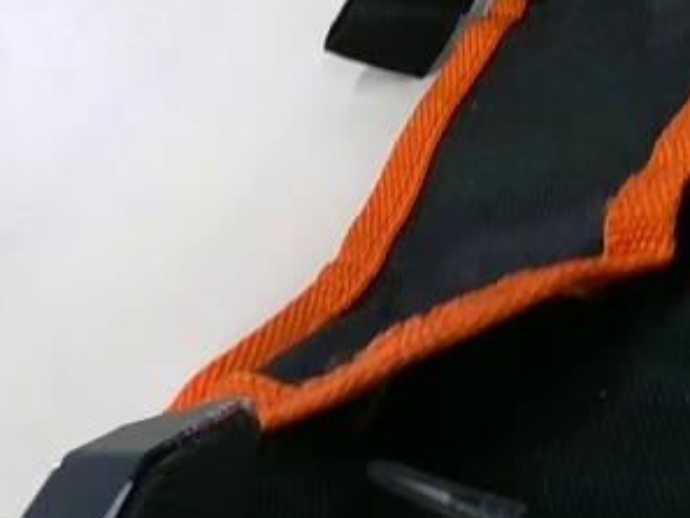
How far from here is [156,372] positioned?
137mm

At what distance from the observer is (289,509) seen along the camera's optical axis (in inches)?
4.41

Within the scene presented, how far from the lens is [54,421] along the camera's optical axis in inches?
5.67

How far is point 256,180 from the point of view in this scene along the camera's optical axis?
16.2cm

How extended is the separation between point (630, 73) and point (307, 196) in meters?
0.054

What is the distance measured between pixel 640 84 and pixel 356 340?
0.190ft

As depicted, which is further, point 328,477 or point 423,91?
point 423,91

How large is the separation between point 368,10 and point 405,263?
6.2 centimetres

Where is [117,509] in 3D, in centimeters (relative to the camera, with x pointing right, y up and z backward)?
(-1.7, -1.9, -7.0)

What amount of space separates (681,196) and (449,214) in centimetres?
3.6

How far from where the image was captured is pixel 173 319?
0.474 feet

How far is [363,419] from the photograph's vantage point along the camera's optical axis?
11.8 cm

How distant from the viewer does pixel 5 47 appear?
0.801 ft

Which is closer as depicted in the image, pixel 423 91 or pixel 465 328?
pixel 465 328

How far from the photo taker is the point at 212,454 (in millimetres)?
89

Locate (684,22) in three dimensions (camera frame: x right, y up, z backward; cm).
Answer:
(5.2, 3.7, -13.8)

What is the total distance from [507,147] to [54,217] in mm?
90

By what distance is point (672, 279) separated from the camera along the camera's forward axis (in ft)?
0.369

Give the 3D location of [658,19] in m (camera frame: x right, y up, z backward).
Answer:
(0.049, 0.038, -0.142)

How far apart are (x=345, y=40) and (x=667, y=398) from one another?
0.103 m
